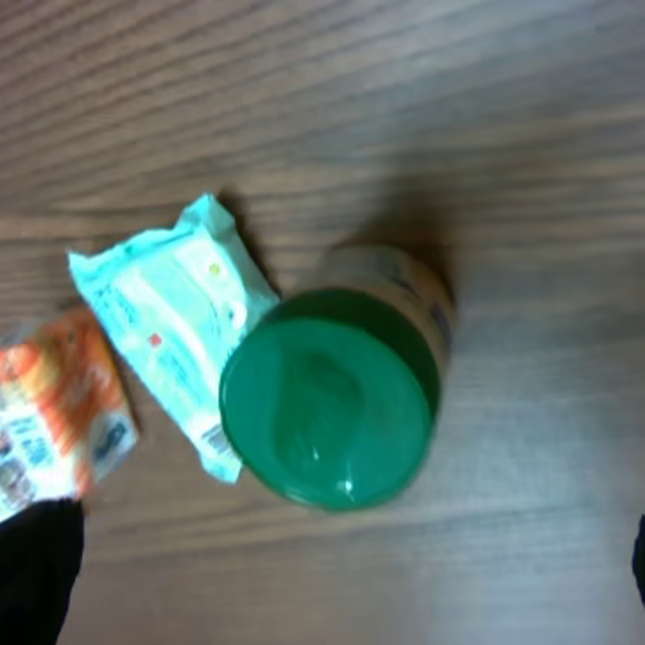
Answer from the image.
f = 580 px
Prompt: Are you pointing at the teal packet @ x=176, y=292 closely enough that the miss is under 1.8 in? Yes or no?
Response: No.

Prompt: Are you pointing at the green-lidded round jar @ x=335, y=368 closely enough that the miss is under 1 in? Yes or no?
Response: Yes.

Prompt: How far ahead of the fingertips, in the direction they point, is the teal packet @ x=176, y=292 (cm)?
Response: 14.2 cm.

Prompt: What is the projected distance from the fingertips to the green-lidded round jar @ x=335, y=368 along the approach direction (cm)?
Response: 7.2 cm.

